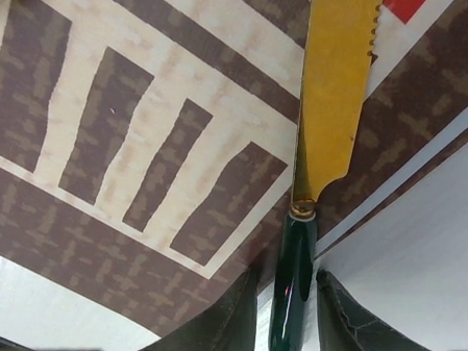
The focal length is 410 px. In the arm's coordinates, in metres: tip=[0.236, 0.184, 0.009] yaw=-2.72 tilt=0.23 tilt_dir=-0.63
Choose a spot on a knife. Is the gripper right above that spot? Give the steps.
Knife: at (328, 83)
Where the gripper would land: (286, 276)
Error right in the image: about 0.010 m
Error up in the image: about 0.073 m
Image right, in the arm's axes = (cos(yaw), sin(yaw)) = (cos(-2.72), sin(-2.72)) = (-0.912, -0.409)
Image up, in the arm's axes = (-sin(yaw), cos(yaw)) = (0.409, -0.912)
Move = error right * image right + error up * image up = 0.010 * (-0.912, -0.409) + 0.073 * (0.409, -0.912) = (0.021, -0.071) m
Goal = tip + move = (0.236, 0.184) + (0.021, -0.071) = (0.257, 0.113) m
Distance to move = sqrt(0.021^2 + (-0.071)^2) = 0.074 m
Lined up (within 0.02 m)? 0.074 >= 0.02, so no
